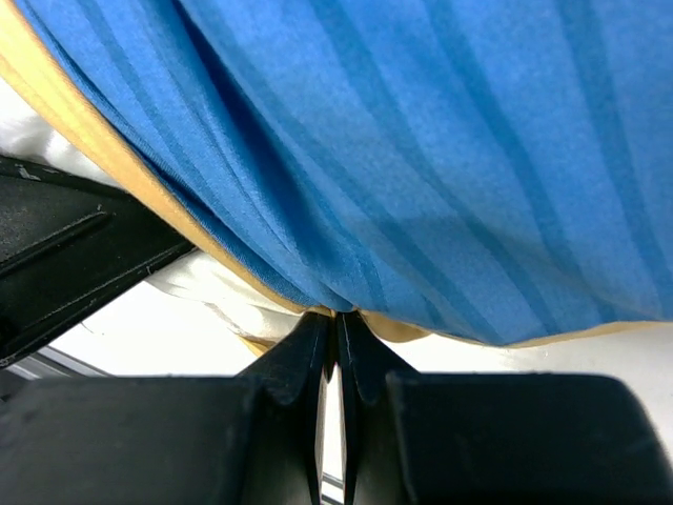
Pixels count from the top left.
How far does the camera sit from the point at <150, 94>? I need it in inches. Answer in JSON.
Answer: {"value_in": 3.2}
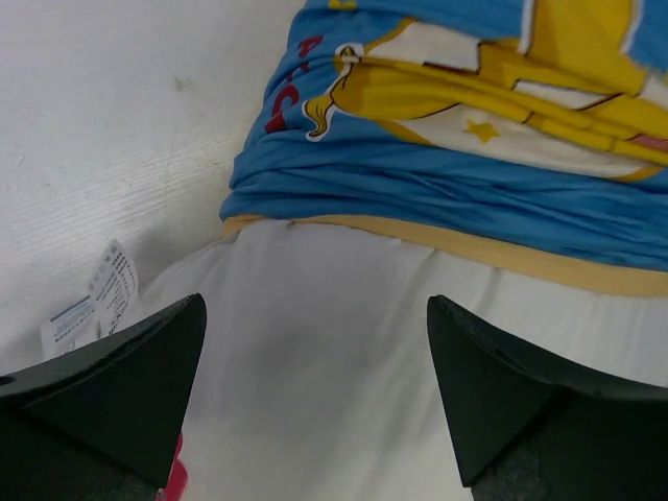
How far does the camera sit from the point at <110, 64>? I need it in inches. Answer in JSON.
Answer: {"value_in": 11.8}
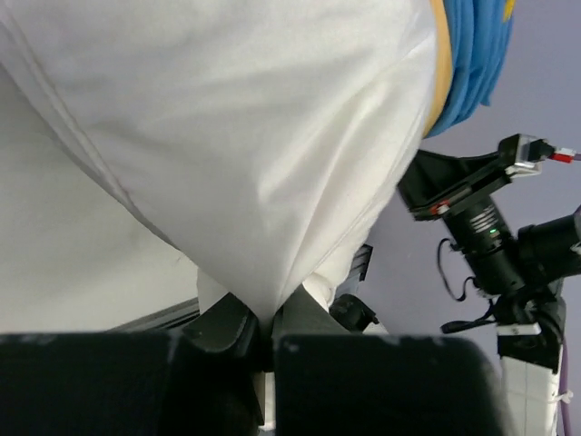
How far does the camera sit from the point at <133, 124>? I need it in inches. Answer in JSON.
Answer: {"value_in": 4.2}
